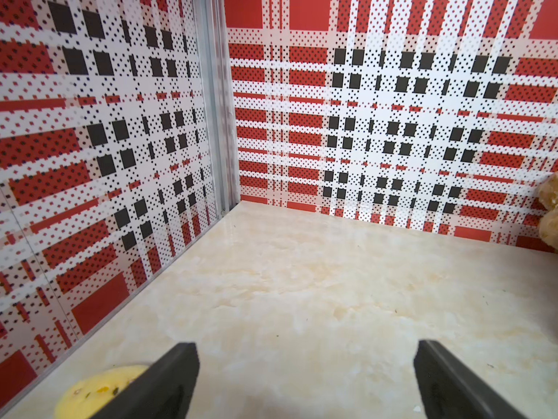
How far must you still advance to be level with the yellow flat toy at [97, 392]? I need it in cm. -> 4.7 cm ahead.
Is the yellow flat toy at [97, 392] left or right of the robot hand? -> That's left.
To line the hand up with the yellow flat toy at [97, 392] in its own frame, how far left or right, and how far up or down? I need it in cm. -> Go 15.8 cm left and 11.0 cm down.
